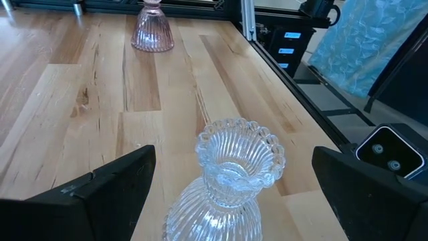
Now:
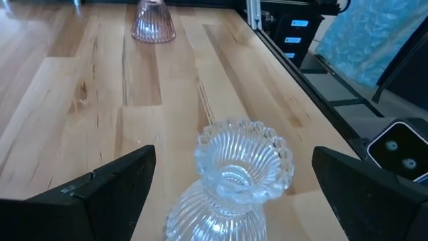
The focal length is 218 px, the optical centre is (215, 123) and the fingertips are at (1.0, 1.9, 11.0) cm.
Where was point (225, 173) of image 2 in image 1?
[223, 167]
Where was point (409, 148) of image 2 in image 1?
[393, 151]
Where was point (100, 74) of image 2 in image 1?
[101, 81]
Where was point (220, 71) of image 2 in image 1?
[217, 79]
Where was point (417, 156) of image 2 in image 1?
[401, 159]
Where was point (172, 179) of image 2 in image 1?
[171, 180]
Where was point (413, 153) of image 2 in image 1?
[397, 155]
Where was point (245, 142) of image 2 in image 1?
[241, 141]
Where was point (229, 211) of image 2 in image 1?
[226, 202]
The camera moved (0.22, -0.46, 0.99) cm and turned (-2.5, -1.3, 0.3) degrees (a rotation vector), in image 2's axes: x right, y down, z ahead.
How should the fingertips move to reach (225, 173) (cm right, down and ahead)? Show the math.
In image 1: (223, 167)
Lens distortion: small
Corrected for the turn = (223, 167) rotated by (2.5, 1.3, -0.3) degrees = (228, 157)
Parallax in y = 157 - 173 = -16 px
Pixels from centre = 157 - 123 = 34 px
Depth = (focal length × move down - pixels from centre × move ahead) / parallax = (218 × (-0.46) - 34 × 0.99) / (-16) = (-100.28 - 33.66) / (-16) = -133.94 / (-16) = 8.4 cm
Right of the camera = (x - centre x) × depth / focal length = (225 - 215) × 8.4 / 218 = 0.4 cm
Down from the camera = (y - centre y) × depth / focal length = (173 - 123) × 8.4 / 218 = 1.9 cm
From the fingertips = (right, down, depth) - fingertips = (0.4, 1.9, 8.4) - (1.0, 1.9, 11.0) = (-0.6, 0.0, -2.6) cm
If I closed now, would that point be between the fingertips? yes
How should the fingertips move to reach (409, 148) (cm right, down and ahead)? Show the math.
In image 1: (393, 151)
Lens distortion: small
Corrected for the turn = (393, 151) rotated by (2.5, 1.3, -0.3) degrees = (401, 141)
Parallax in x = 401 - 409 = -8 px, too small to triangulate
Estimated depth ≈ 17.2 cm
Right of the camera ≈ 15.6 cm
Down from the camera ≈ 2.1 cm
From the fingertips = (right, down, depth) - fingertips = (15.6, 2.1, 17.2) - (1.0, 1.9, 11.0) = (14.6, 0.2, 6.2) cm
If I closed now, would that point be between the fingertips? no
